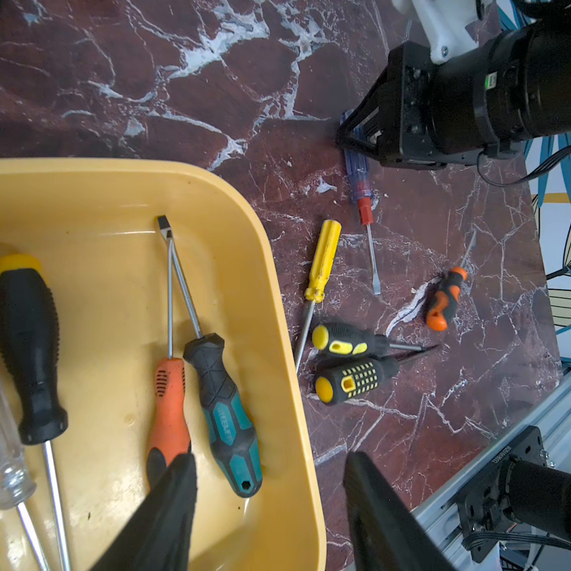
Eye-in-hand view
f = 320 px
- How far does the hand need to go straight ahead to be even with the yellow storage box near 111,167? Answer in a sentence.
- That'd be 8.7 centimeters.
- For alignment with the yellow storage box near 111,167, would you move the gripper left or right? Tell me briefly.
- Hmm, left.
- Up or down relative to the camera picture to get the arm pointing at the yellow storage box near 111,167? Tell me briefly.
- Direction: up.
